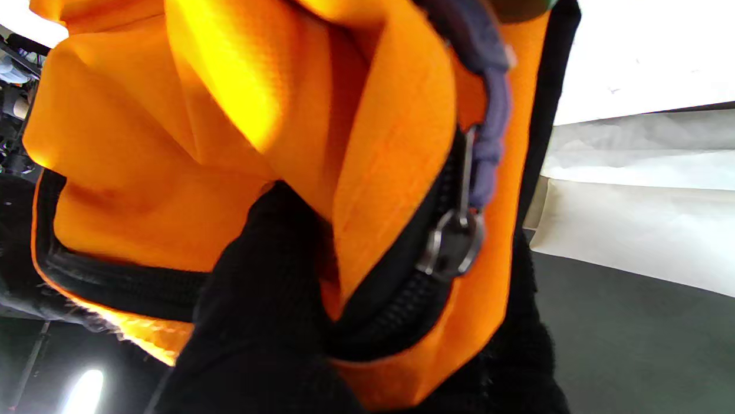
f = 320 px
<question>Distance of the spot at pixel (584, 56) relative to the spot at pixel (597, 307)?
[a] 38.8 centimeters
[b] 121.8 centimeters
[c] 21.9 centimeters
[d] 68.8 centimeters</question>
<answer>[a] 38.8 centimeters</answer>
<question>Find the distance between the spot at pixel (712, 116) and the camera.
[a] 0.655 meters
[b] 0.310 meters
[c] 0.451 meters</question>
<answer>[c] 0.451 meters</answer>
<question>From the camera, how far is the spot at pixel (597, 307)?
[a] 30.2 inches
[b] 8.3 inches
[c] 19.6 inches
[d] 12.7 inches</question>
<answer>[c] 19.6 inches</answer>
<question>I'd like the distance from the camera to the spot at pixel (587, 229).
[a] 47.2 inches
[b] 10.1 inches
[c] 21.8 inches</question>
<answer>[c] 21.8 inches</answer>
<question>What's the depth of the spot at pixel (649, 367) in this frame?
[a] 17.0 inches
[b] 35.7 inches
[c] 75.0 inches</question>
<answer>[a] 17.0 inches</answer>
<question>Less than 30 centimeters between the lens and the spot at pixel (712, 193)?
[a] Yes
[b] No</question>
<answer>[b] No</answer>
